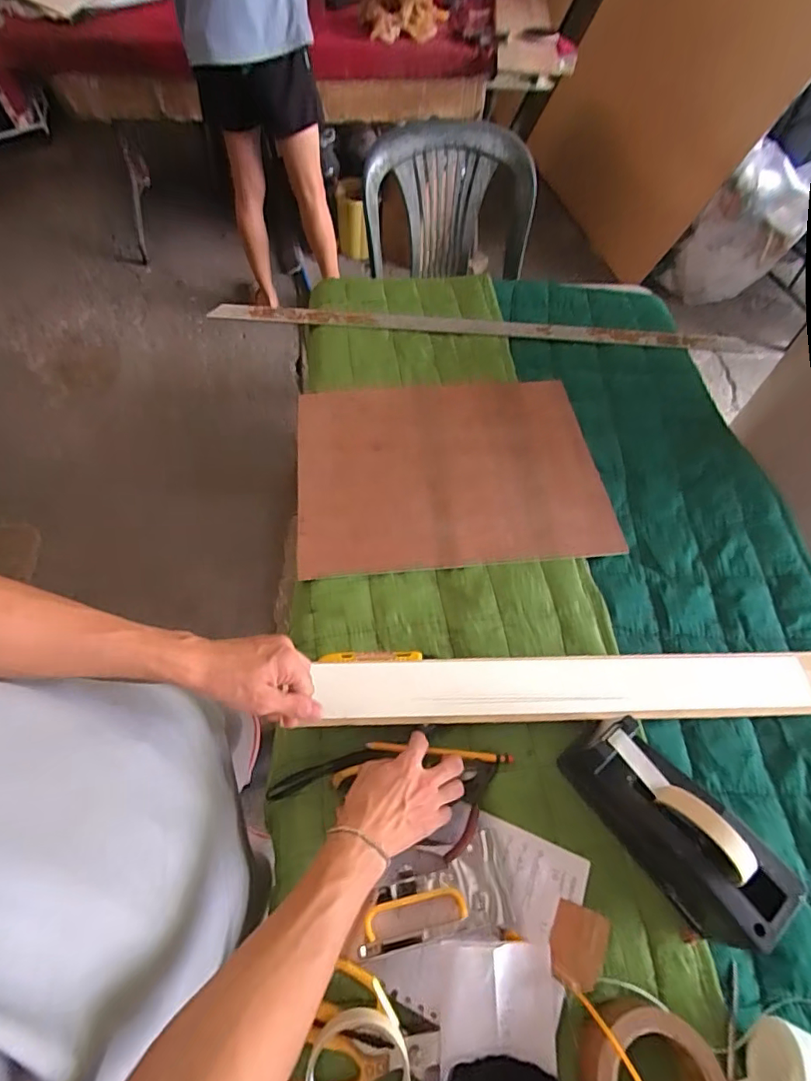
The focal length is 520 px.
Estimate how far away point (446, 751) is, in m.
0.565
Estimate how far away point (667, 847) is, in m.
0.457
